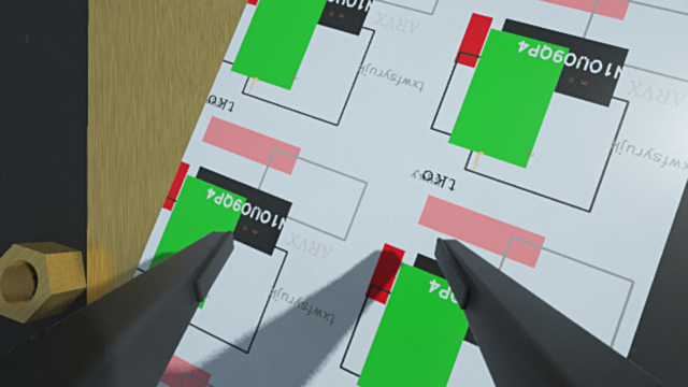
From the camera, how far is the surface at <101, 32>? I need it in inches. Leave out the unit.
6.7
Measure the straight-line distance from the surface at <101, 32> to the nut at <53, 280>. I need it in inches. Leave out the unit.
5.2
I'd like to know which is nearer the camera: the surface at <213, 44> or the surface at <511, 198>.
surface at <511, 198>
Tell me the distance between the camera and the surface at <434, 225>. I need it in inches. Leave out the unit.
5.3
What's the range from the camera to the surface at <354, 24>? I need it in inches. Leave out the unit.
5.8
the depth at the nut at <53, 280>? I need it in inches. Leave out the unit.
5.6
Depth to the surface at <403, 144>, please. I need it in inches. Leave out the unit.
5.5
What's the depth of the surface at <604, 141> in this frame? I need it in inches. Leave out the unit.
5.0
